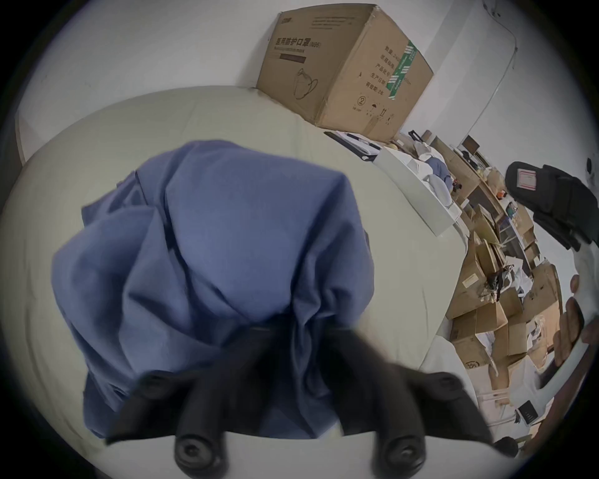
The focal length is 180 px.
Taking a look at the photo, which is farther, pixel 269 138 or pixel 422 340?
pixel 269 138

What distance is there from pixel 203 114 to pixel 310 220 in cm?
46.1

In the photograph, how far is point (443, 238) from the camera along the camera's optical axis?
14.59 inches

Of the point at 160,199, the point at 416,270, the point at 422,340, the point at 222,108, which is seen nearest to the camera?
the point at 160,199

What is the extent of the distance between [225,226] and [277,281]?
43mm

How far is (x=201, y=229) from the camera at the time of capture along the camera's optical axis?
96 mm

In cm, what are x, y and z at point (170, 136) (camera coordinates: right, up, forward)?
(-25.3, 20.4, 24.7)

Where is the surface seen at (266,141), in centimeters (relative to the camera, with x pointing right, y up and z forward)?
(-6.7, 20.0, 32.0)

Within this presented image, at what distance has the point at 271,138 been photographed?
0.34 m

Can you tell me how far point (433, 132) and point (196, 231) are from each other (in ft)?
9.64

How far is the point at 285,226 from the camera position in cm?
9.8

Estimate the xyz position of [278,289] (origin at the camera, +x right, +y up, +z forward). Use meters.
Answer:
(-0.012, -0.028, 0.097)

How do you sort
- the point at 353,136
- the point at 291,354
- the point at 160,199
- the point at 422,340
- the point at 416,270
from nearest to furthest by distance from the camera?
the point at 291,354
the point at 160,199
the point at 422,340
the point at 416,270
the point at 353,136

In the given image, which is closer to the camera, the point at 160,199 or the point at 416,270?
the point at 160,199

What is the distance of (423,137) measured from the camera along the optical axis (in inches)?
68.22

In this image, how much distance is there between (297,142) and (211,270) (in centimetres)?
35.7

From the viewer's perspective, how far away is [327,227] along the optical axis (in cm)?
9.7

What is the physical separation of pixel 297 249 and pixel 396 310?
0.18 metres

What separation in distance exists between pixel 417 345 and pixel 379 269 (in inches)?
4.78

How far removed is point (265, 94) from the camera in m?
0.63

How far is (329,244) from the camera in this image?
96 mm

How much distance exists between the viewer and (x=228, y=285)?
96mm

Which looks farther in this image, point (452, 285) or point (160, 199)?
point (452, 285)
